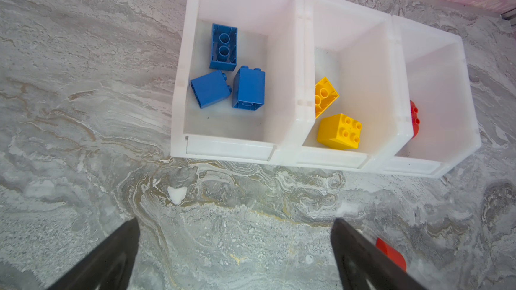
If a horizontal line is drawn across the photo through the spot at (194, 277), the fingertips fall above it.
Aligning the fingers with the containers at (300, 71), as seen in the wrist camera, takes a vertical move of 3.6 cm up.
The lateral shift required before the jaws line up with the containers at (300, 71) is 6.7 cm right.
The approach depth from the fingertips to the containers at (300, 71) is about 13.3 cm.
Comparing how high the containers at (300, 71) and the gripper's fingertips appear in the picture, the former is higher.
